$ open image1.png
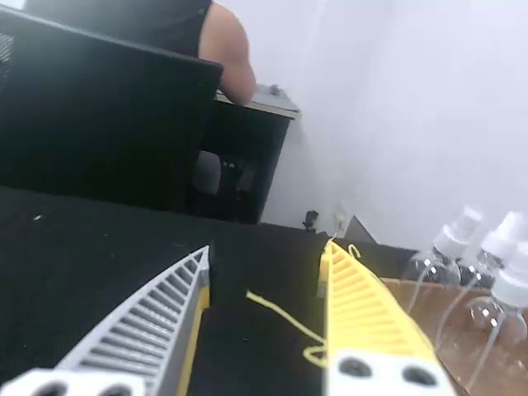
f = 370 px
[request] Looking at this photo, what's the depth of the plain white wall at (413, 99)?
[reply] 115.7 centimeters.
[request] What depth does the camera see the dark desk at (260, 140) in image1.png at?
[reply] 166.7 centimeters.
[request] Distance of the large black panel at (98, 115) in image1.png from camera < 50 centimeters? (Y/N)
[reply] N.
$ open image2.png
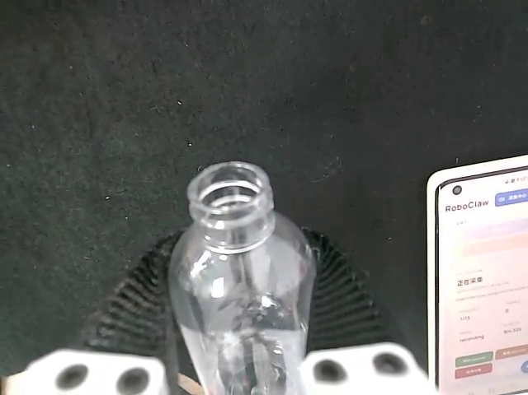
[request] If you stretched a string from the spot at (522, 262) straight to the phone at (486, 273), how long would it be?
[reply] 2.0 centimeters.
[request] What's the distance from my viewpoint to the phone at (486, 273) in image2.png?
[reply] 21.0 centimeters.
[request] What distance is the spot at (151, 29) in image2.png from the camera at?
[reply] 16.6 centimeters.
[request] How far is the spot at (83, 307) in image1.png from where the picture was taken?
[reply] 30.6 centimeters.
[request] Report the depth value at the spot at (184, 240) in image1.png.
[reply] 43.4 centimeters.
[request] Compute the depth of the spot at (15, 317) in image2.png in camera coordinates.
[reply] 20.4 centimeters.
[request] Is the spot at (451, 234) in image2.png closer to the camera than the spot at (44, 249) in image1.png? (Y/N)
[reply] Y.
